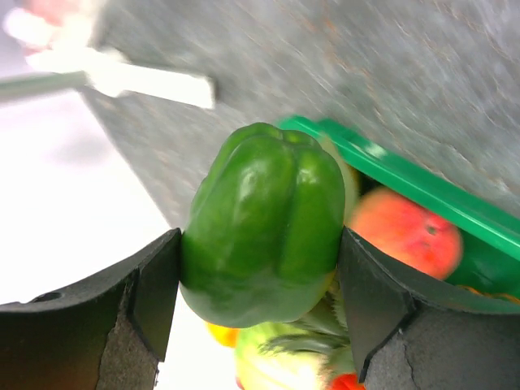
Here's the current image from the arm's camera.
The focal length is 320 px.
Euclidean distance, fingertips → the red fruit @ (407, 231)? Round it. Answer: Estimated at 12 cm.
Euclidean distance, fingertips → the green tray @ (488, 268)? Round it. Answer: Estimated at 23 cm.
